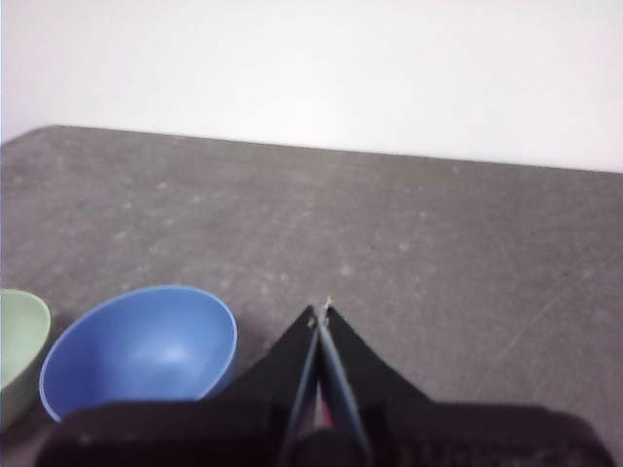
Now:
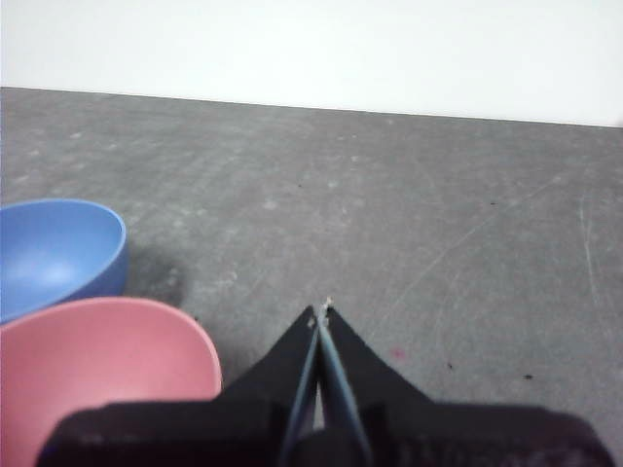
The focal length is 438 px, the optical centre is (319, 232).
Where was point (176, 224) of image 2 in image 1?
[263, 291]
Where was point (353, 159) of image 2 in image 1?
[422, 216]
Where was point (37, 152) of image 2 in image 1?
[130, 205]
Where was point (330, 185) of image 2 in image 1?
[401, 247]
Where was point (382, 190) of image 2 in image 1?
[453, 255]
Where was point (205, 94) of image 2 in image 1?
[274, 138]
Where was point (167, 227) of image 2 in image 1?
[255, 294]
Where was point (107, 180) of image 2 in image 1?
[196, 239]
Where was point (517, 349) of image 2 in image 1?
hidden
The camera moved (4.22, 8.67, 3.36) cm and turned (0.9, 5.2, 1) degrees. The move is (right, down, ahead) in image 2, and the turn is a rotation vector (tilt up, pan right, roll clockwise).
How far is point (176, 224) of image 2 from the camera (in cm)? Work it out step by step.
Same point in image 1: (263, 291)
Lens distortion: small
Corrected for the turn = (263, 291) rotated by (-0.9, -5.2, -1) degrees = (223, 300)
Parallax in y = 300 − 224 = 76 px
Pixels from centre = 300 − 232 = 68 px
Depth = (focal length × move down − pixels from centre × move ahead) / parallax = (438 × 8.67 − 68 × 3.36) / 76 = (3797.46 − 228.48) / 76 = 3568.98 / 76 = 47.0 cm
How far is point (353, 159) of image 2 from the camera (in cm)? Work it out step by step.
Same point in image 1: (422, 216)
Lens distortion: small
Corrected for the turn = (422, 216) rotated by (-0.9, -5.2, -1) degrees = (381, 222)
Parallax in y = 222 − 159 = 63 px
Pixels from centre = 222 − 232 = -10 px
Depth = (focal length × move down − pixels from centre × move ahead) / parallax = (438 × 8.67 − (-10) × 3.36) / 63 = (3797.46 − (-33.6)) / 63 = 3831.06 / 63 = 60.8 cm
